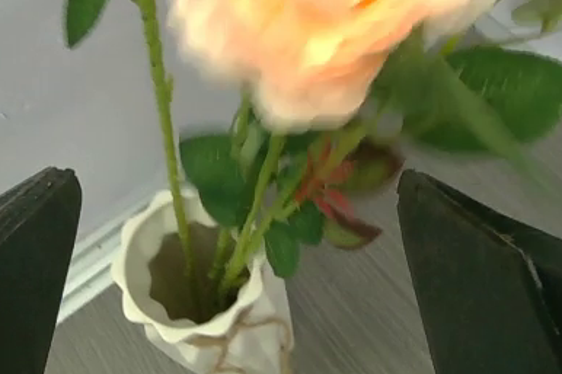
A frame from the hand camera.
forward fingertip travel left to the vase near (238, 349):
9mm
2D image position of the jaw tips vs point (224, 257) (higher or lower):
higher
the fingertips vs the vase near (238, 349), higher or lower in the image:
higher
